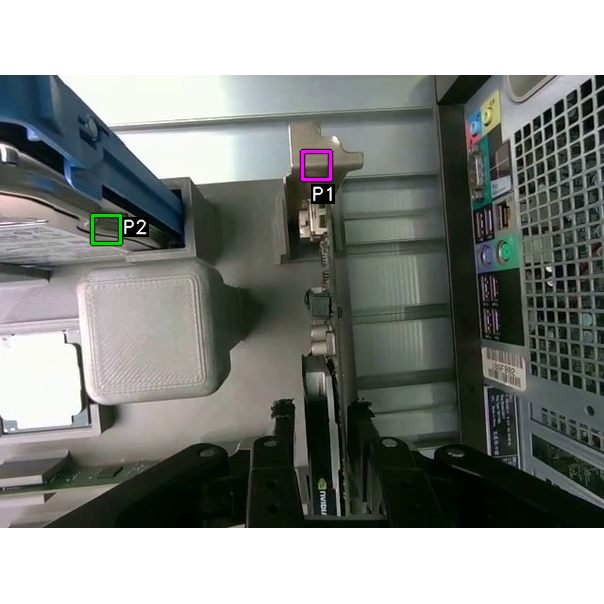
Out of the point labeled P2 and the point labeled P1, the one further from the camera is the point labeled P2.
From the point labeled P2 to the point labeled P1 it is 3.1 inches.
